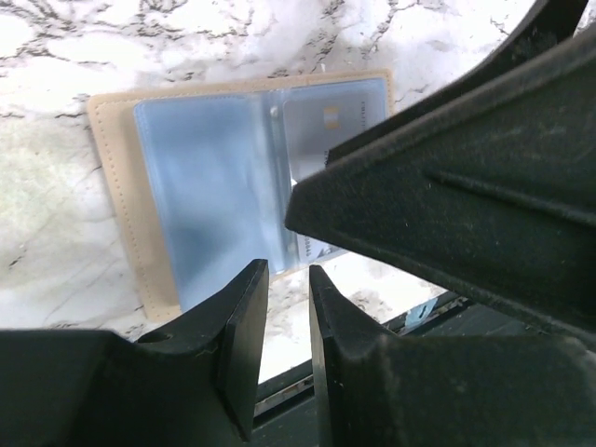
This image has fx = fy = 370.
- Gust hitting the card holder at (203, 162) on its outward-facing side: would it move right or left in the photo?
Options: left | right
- right
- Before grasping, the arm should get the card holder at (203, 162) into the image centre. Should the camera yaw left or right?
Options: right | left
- left
